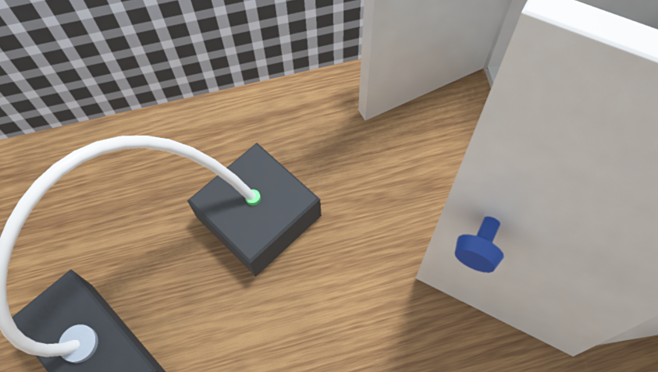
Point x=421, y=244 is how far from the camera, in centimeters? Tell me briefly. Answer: About 49.7cm from the camera.
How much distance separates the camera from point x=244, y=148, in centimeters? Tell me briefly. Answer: Maybe 54.3cm.
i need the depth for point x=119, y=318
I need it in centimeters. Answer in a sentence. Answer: It's about 46.4cm away.
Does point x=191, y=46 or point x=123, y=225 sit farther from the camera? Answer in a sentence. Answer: Point x=191, y=46 is more distant.
